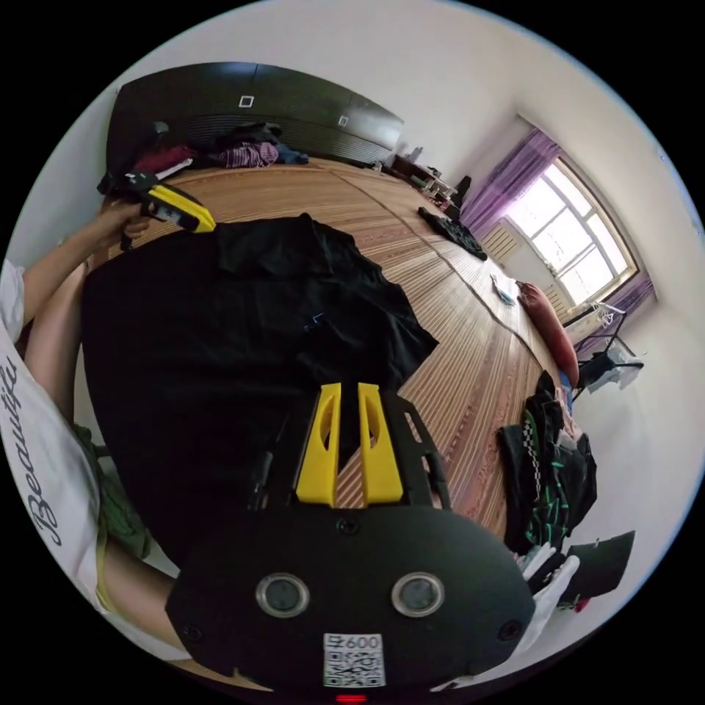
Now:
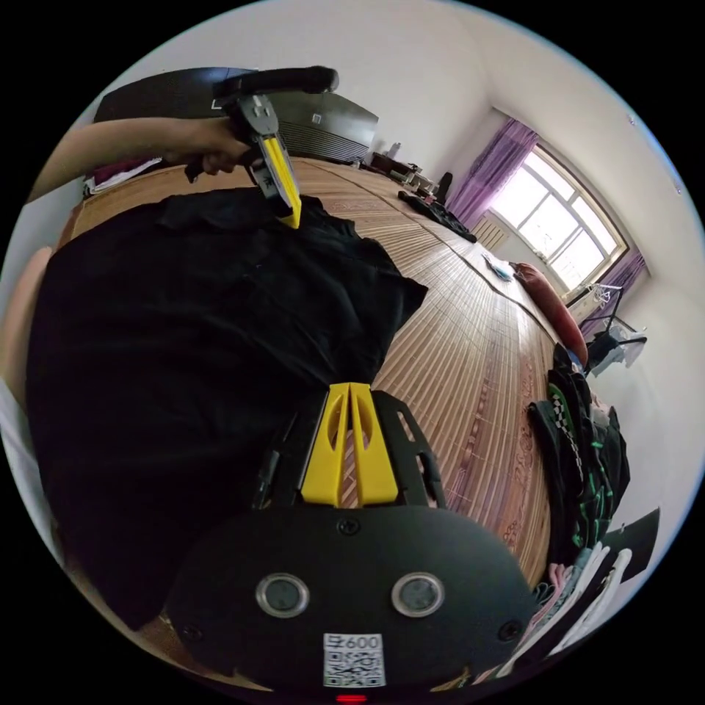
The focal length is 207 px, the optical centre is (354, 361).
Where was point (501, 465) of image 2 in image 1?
[469, 470]
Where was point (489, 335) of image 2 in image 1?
[480, 366]
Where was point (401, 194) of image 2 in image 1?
[421, 210]
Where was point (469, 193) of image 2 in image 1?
[486, 199]
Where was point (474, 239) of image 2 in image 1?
[485, 256]
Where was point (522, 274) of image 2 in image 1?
[526, 296]
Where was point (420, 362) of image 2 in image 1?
[422, 395]
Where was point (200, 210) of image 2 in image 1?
[252, 248]
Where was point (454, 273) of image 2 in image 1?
[461, 307]
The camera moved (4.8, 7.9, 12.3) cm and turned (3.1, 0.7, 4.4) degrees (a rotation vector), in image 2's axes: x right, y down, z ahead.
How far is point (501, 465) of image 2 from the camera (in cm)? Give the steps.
Match in image 1: (469, 470)
Lens distortion: too large to triangulate
Depth by eye ≈ 20.5 cm
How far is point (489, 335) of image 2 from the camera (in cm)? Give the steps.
Match in image 1: (480, 366)
Lens distortion: too large to triangulate
Depth by eye ≈ 41.1 cm
